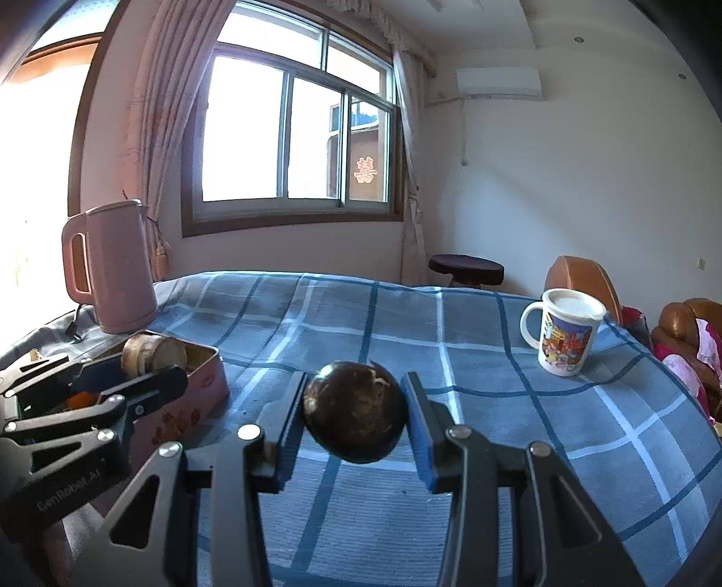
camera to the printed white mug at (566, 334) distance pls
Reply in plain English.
Relative to the camera, the printed white mug at (566, 334) sits at a depth of 265 millimetres.
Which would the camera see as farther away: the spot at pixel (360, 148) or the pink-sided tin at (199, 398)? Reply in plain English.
Of the spot at pixel (360, 148) and the pink-sided tin at (199, 398), the one with the larger depth is the spot at pixel (360, 148).
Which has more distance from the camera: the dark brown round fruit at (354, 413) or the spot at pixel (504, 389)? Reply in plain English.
As for the spot at pixel (504, 389) and the dark brown round fruit at (354, 413), the farther away is the spot at pixel (504, 389).
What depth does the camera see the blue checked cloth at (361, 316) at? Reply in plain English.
The depth at the blue checked cloth at (361, 316) is 409 millimetres.
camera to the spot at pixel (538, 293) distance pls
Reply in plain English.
The spot at pixel (538, 293) lies at roughly 2028 millimetres from the camera.
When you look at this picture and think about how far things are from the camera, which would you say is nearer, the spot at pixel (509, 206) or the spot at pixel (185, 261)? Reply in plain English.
Checking the spot at pixel (509, 206) against the spot at pixel (185, 261), the one with less depth is the spot at pixel (185, 261).
